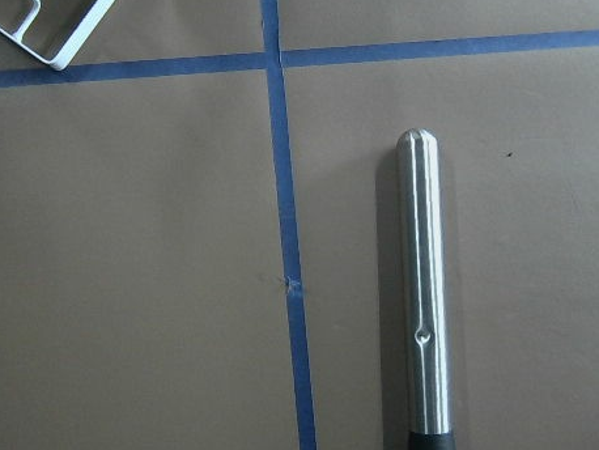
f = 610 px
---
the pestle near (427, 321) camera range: 13 in.
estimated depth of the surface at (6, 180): 14 in.
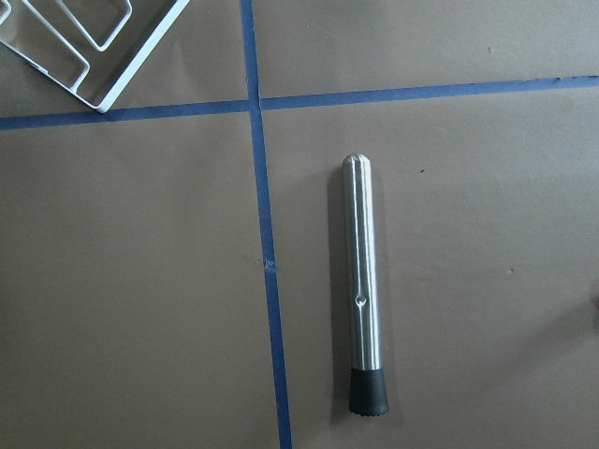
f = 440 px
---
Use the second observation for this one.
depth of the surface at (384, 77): 15 in.
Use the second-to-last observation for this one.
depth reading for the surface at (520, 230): 14 in.
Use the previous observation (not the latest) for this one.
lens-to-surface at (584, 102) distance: 14 in.
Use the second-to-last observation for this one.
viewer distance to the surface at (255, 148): 14 in.
